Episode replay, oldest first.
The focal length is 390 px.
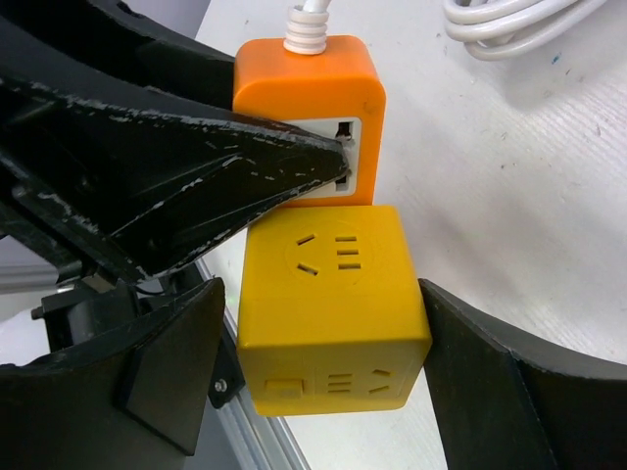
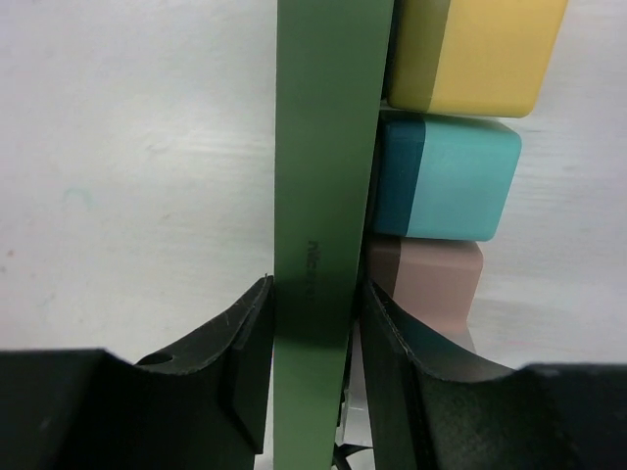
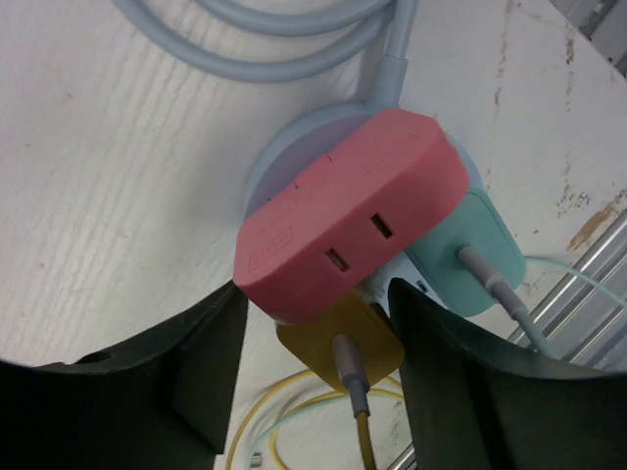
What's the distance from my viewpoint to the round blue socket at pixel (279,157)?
144 mm
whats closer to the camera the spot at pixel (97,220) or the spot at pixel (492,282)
the spot at pixel (492,282)
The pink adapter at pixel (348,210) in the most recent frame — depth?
98 mm
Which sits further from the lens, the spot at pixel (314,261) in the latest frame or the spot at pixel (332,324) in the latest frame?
the spot at pixel (332,324) in the latest frame
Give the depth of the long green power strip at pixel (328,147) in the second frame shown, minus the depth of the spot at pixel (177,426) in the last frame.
34 mm
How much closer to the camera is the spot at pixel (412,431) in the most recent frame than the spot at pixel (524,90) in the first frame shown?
114 mm
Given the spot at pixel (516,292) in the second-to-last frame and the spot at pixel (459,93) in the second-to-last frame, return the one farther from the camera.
the spot at pixel (516,292) in the second-to-last frame
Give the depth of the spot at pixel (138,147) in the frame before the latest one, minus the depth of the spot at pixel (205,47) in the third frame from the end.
25 mm
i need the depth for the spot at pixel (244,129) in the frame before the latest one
156 mm
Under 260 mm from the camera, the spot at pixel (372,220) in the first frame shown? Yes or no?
yes
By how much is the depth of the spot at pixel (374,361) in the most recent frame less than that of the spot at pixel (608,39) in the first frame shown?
71 mm
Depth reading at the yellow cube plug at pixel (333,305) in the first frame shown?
120 mm
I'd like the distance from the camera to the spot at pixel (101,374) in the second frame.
37 mm
